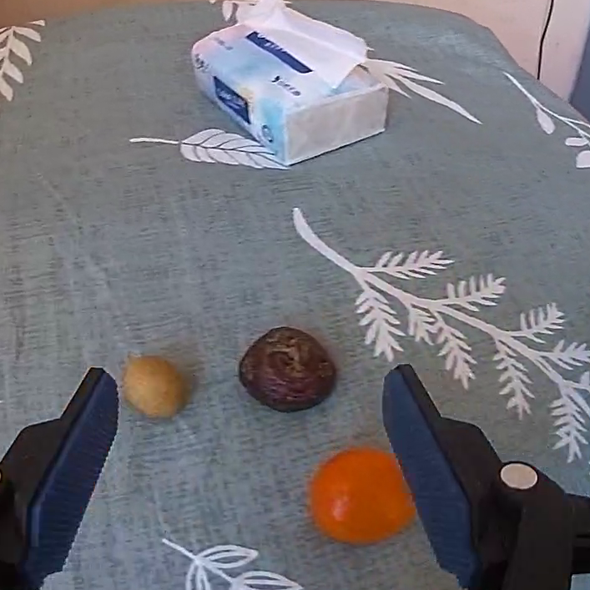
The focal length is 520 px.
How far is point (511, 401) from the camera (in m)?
0.217
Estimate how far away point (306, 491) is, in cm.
19.1
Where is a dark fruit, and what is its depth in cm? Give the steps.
Position in the image: (285, 368)
Edge pixels: (257, 340), (319, 402)
Size in pixels = √((319 - 257)² + (402 - 340)²) = 88 px
True size ≈ 3.8 cm
Depth = focal length · true size / size in pixels = 520 · 3.8 / 88 = 22.5 cm
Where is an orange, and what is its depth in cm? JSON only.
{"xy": [360, 500], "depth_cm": 16.3}
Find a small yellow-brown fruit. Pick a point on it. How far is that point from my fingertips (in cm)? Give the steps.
Where the fingertips would meet: pixel (249, 377), depth ≈ 13.1 cm
Small yellow-brown fruit: pixel (151, 383), depth ≈ 20.4 cm
Forward = object depth - fingertip depth = 20.4 - 13.1 = 7.3 cm
Right of the fingertips ≈ -4.0 cm
Down from the fingertips ≈ 2.3 cm
Straight-line distance = √(forward² + right² + down²) = √(7.3² + (-4.0)² + 2.3²) = 8.6 cm
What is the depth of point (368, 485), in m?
0.166
